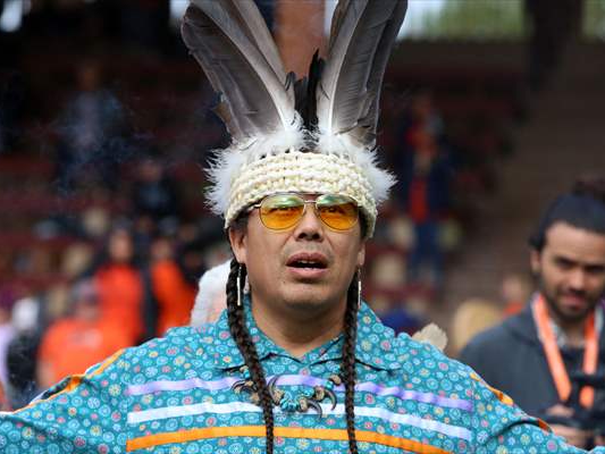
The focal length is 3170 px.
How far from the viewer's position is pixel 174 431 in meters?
7.29

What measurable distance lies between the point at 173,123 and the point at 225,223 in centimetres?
613

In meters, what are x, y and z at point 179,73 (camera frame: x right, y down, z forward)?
(-1.21, -1.52, 31.32)

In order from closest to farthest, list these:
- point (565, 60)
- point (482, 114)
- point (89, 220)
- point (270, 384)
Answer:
point (270, 384)
point (89, 220)
point (482, 114)
point (565, 60)

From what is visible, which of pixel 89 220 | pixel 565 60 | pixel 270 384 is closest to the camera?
pixel 270 384

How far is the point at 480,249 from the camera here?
30145 millimetres

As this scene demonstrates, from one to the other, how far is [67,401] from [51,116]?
23682 mm

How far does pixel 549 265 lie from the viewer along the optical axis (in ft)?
37.3

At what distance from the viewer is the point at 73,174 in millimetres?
11878

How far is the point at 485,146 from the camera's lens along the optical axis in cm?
3330

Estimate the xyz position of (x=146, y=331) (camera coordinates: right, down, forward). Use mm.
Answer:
(-967, 653, 19739)

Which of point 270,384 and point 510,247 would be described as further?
point 510,247

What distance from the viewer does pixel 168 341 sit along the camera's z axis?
7690 millimetres

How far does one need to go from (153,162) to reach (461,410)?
1193 cm

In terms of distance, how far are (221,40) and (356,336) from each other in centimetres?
85

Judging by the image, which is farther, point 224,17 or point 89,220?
point 89,220

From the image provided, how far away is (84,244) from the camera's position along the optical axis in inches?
1010

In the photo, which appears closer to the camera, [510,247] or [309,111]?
[309,111]

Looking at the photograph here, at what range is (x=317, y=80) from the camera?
8046mm

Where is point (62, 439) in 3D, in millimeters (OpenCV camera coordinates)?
(-540, 480, 7149)

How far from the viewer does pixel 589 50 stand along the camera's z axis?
41.5 meters

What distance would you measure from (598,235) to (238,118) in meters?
3.56

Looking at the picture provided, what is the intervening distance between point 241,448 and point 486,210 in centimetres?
2489
